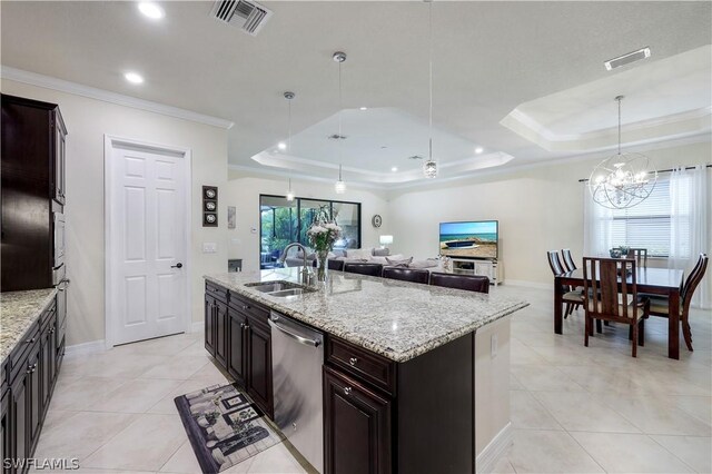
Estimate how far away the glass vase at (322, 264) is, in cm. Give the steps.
Edge pixels: (322, 250), (320, 281)
True size: about 28.0 cm
Size in the image = sqrt((322 - 320)^2 + (281 - 250)^2) = 31 px
Focal length: about 300 px
Depth = focal length * true size / size in the image = 300 * 28.0 / 31 = 271.0 cm
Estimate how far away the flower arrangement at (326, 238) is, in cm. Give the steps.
Edge pixels: (307, 234), (340, 234)
True size: about 28.4 cm
Size in the image = 340 - 307 = 33 px
Depth = focal length * true size / size in the image = 300 * 28.4 / 33 = 258.2 cm
